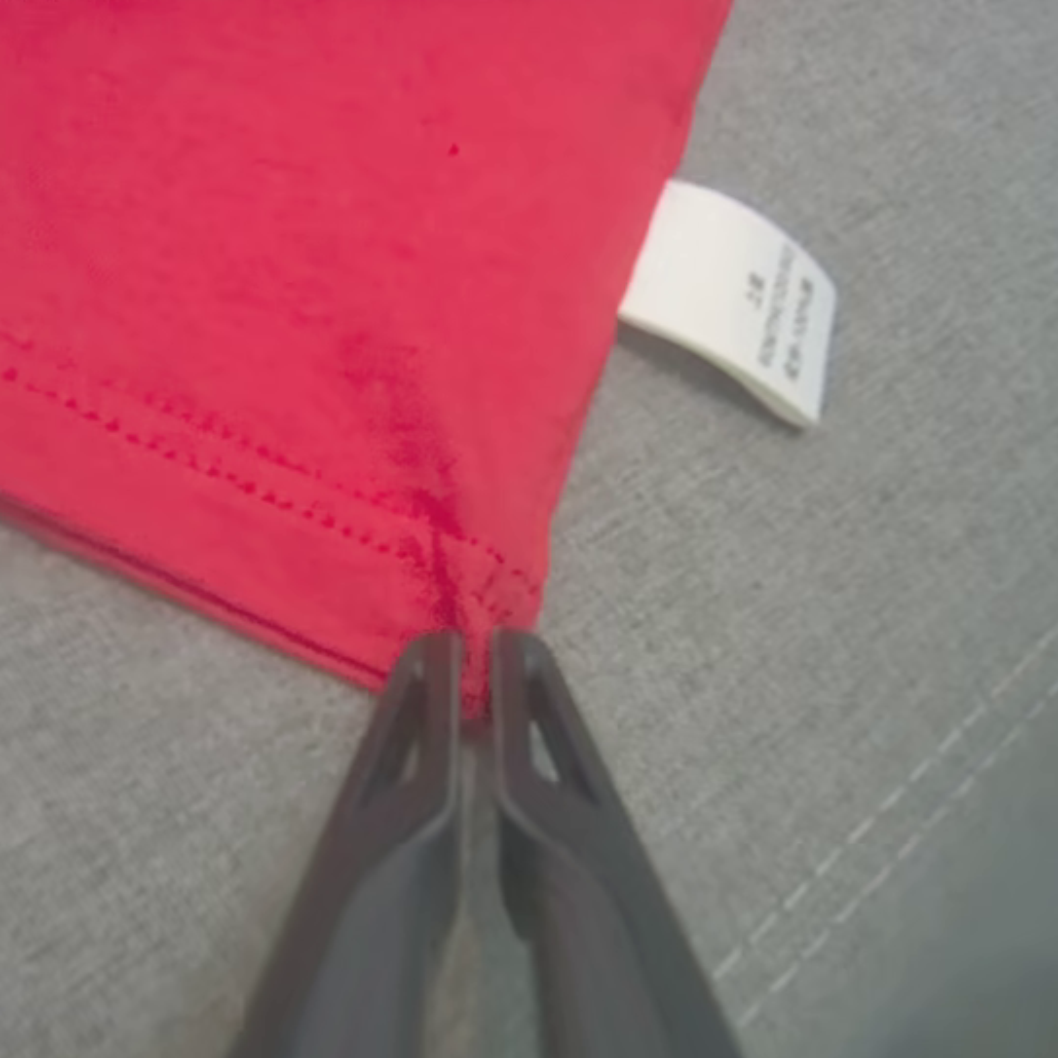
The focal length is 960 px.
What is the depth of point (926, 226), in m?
0.15
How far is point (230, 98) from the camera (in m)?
0.12
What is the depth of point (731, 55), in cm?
15.7
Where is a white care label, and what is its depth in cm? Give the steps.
Location: (739, 301)
Endpoints: (646, 240), (828, 352)
Span in pixels = √((828 - 646)² + (352 - 240)²) = 214 px
Real span ≈ 2.9 cm
Distance = focal length × real span / span in pixels = 960 × 2.9 / 214 = 13.0 cm
